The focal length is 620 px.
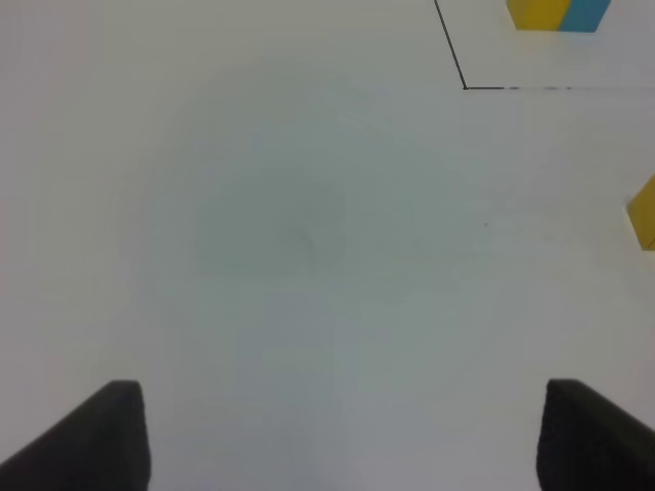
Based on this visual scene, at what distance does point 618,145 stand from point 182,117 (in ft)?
1.122

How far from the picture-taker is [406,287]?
1.338 feet

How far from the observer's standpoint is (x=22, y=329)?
0.370m

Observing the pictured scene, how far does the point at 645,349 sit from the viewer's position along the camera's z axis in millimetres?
395

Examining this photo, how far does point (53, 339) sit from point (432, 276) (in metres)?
0.237

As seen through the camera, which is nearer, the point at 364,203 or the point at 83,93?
the point at 364,203

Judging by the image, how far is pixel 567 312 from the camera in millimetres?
406

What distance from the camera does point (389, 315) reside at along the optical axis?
0.395 metres

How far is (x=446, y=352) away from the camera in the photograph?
383 millimetres

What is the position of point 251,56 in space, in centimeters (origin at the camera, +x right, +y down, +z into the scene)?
(-6.3, -15.6, 52.5)

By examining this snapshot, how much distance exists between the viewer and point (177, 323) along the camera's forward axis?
38.0 cm

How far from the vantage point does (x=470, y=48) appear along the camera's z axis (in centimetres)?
55.1

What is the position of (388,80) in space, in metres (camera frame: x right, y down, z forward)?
(0.052, -0.135, 0.521)

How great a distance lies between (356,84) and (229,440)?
0.305 meters

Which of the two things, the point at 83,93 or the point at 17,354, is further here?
the point at 83,93

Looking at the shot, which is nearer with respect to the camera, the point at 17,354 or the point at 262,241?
the point at 17,354

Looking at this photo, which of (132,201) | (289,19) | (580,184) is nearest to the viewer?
(132,201)

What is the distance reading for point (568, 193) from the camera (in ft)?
1.524

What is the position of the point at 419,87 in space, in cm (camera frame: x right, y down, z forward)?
(7.7, -12.8, 51.8)

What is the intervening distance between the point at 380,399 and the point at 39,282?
221 mm

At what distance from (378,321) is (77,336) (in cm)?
18.1

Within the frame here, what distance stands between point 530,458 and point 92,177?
336mm

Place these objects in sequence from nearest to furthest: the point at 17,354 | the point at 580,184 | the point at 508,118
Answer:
1. the point at 17,354
2. the point at 580,184
3. the point at 508,118
